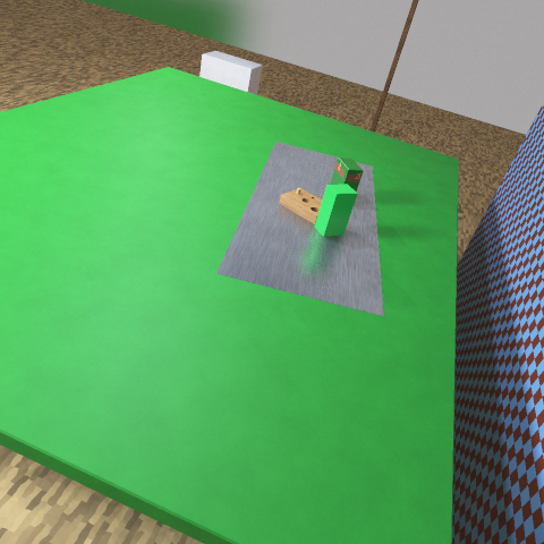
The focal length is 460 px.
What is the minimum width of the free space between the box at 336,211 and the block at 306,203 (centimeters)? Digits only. 1.1
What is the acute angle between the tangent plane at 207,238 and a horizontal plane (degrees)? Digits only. 0
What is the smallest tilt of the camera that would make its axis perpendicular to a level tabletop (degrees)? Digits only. 55
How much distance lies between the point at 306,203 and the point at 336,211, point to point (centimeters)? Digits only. 10.8
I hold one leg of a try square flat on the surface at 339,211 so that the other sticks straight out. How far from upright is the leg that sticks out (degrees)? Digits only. 90
